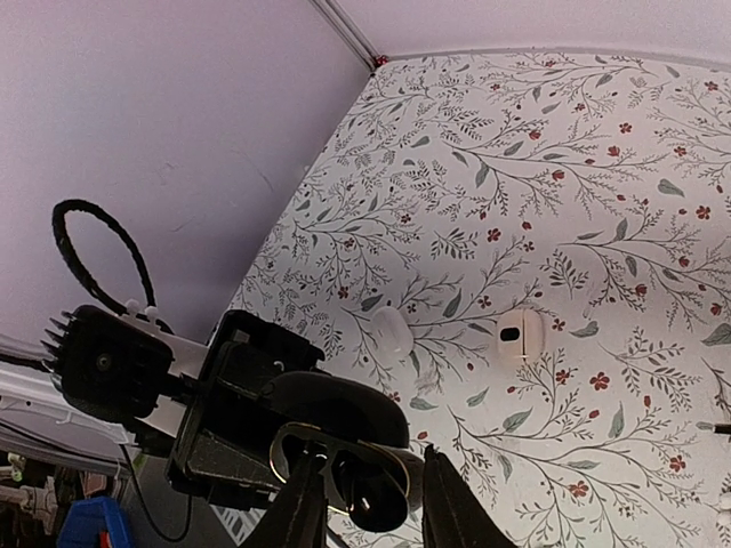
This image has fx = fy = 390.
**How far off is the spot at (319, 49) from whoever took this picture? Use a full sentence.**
The camera is separated from the spot at (319, 49) by 70.0 cm.

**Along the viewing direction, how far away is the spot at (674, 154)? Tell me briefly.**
The spot at (674, 154) sits 31.9 cm from the camera.

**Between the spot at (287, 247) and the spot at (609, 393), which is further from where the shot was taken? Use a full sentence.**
Depth comparison of the spot at (609, 393) and the spot at (287, 247): the farther is the spot at (287, 247).

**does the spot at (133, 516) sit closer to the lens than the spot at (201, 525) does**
no

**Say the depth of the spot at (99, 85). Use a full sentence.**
The spot at (99, 85) appears at a camera distance of 45.9 cm.

